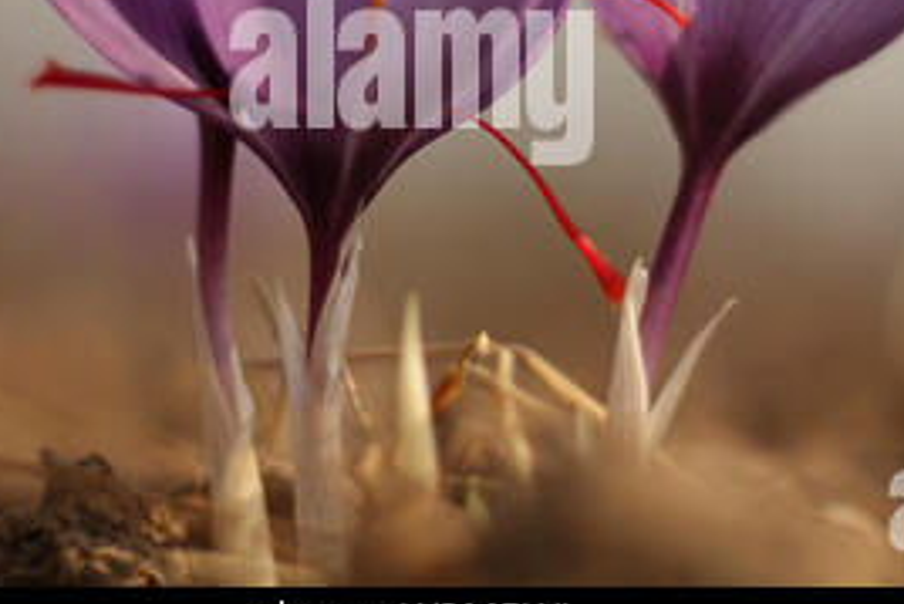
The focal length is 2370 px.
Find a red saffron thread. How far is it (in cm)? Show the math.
Pixel: (116, 86)
Edge pixels: (38, 75), (224, 96)
Span in pixels = sqrt((224 - 38)^2 + (96 - 75)^2) = 187 px
True span: about 1.7 cm
Distance from the camera = focal length * true span / span in pixels = 2370 * 1.7 / 187 = 21.5 cm
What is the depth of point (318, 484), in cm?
23.1
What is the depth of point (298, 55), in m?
0.220
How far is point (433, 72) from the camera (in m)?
0.219
